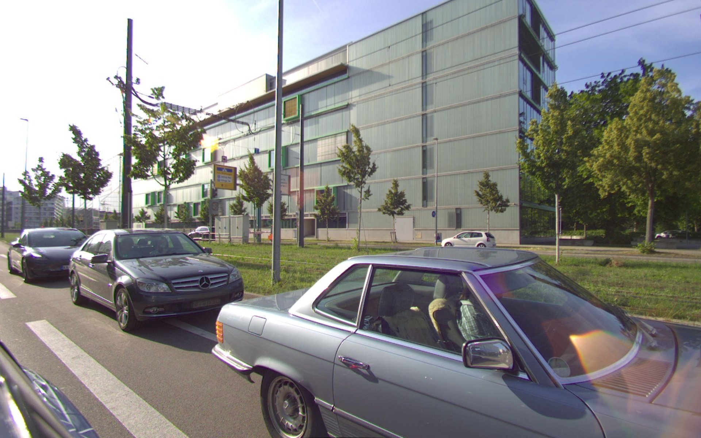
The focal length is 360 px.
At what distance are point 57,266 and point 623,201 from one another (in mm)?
40346

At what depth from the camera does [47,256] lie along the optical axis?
9.76 metres

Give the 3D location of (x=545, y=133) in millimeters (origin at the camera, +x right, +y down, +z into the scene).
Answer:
(7313, -2969, 13269)

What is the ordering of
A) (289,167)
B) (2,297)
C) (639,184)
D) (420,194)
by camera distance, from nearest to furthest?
(2,297), (639,184), (420,194), (289,167)

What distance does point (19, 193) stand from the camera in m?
26.4

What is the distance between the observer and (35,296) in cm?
788

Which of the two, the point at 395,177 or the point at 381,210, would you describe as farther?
the point at 395,177

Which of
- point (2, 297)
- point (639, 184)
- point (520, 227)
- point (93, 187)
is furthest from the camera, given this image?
point (520, 227)

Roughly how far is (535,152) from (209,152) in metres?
69.1

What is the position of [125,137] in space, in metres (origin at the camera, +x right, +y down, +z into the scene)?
(-9.60, -3.41, 15.89)

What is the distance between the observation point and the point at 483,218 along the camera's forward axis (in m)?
37.2

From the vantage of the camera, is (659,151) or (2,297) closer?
(2,297)

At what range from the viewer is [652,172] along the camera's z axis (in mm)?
24294

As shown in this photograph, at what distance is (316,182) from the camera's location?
175ft

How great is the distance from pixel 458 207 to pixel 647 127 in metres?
18.8

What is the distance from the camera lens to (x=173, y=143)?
489 inches

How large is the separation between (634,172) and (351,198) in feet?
103

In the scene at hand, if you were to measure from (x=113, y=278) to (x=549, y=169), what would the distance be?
46.0 ft

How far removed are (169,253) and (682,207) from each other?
42059 millimetres

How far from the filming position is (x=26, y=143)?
30459 mm

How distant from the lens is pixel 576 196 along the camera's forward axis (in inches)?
1320

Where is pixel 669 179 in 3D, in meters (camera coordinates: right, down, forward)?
(22.20, -2.55, 24.92)

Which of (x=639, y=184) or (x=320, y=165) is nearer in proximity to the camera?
(x=639, y=184)
